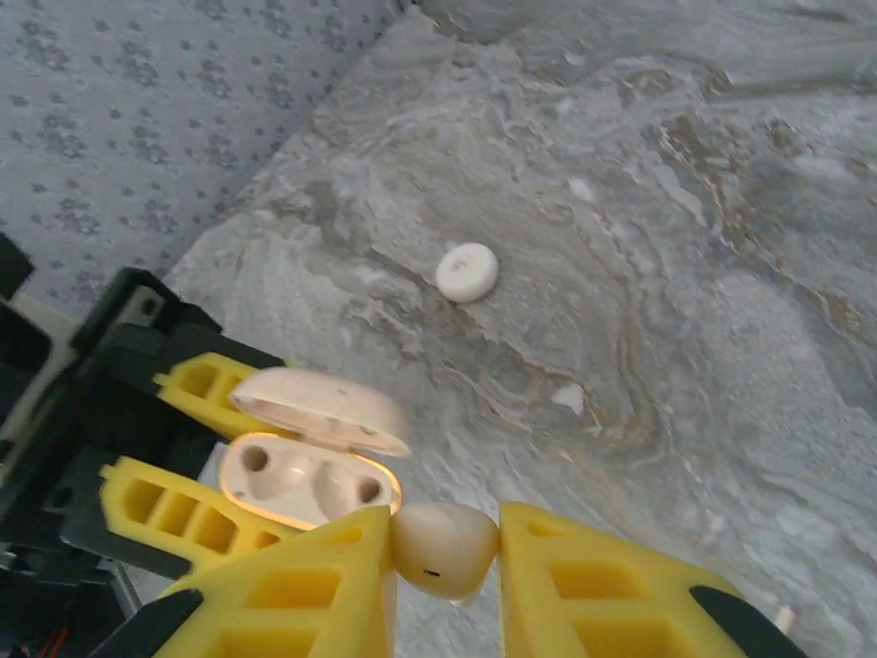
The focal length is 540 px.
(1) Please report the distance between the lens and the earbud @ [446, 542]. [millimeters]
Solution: approximately 83 mm
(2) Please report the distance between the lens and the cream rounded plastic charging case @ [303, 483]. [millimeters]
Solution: approximately 148 mm
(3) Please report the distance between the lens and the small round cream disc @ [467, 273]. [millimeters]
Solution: approximately 401 mm
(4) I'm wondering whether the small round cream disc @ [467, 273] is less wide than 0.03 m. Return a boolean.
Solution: false
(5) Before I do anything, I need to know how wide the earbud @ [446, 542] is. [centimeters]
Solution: approximately 1.7 cm
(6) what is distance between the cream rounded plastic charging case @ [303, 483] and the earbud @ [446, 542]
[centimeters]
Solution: approximately 7.6 cm
